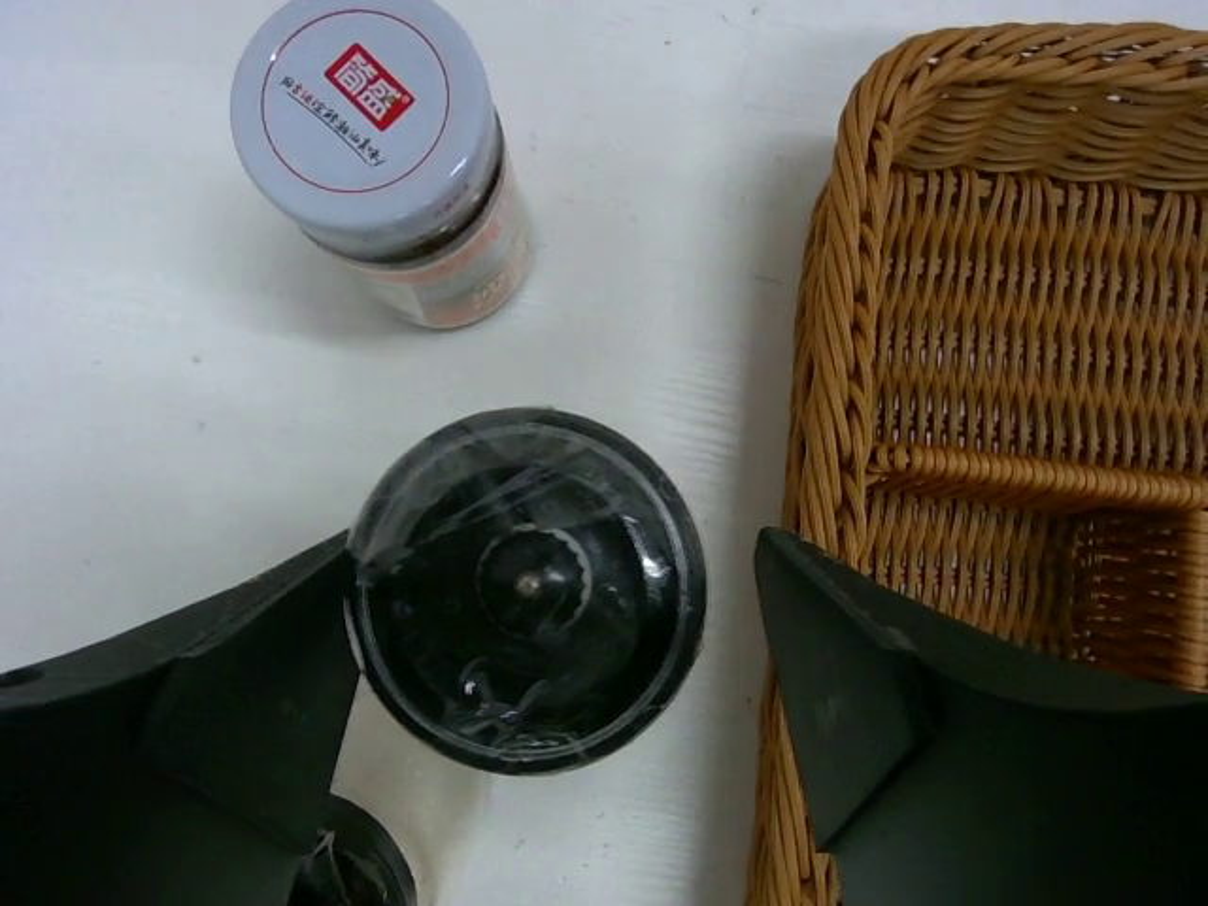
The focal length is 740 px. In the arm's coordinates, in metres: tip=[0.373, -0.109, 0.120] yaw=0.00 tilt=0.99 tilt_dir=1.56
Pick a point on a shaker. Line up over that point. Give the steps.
Shaker: at (508, 642)
Where the gripper would land: (566, 545)
Error right in the image ~ -0.009 m
Error up in the image ~ -0.016 m
Image right, in the arm's axes = (cos(yaw), sin(yaw)) = (cos(0.00), sin(0.00)) = (1.000, 0.000)
Image up, in the arm's axes = (-sin(yaw), cos(yaw)) = (0.000, 1.000)
Move = error right * image right + error up * image up = -0.009 * (1.000, 0.000) + (-0.016) * (0.000, 1.000) = (-0.009, -0.016) m
Target = tip + move = (0.373, -0.109) + (-0.009, -0.016) = (0.364, -0.125) m
Length of the move = sqrt((-0.009)**2 + (-0.016)**2) = 0.018 m
Lined up to begin with (within 0.02 m)? 0.018 < 0.02, so yes
